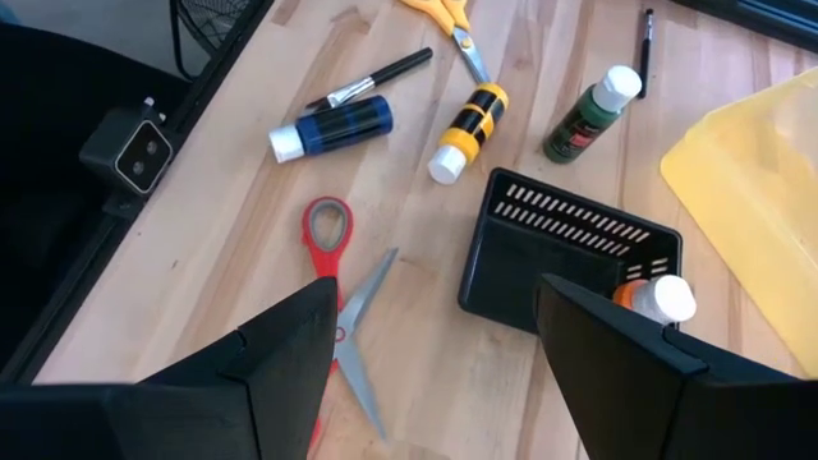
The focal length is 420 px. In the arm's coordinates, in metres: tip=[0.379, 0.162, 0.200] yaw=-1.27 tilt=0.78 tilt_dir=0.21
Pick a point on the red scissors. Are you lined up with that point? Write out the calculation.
Red scissors: at (329, 262)
Going straight down, the gripper lands at: (394, 370)
Error right in the image ≈ -0.050 m
Error up in the image ≈ 0.075 m
Image right, in the arm's axes = (cos(yaw), sin(yaw)) = (cos(-1.27), sin(-1.27)) = (0.296, -0.955)
Image up, in the arm's axes = (-sin(yaw), cos(yaw)) = (0.955, 0.296)
Move = error right · image right + error up · image up = -0.050 · (0.296, -0.955) + 0.075 · (0.955, 0.296) = (0.057, 0.070) m
Goal = tip + move = (0.379, 0.162) + (0.057, 0.070) = (0.436, 0.232) m
Length of the move = √(0.057² + 0.070²) = 0.090 m
Lined up (within 0.02 m)? 0.090 ≥ 0.02, so no
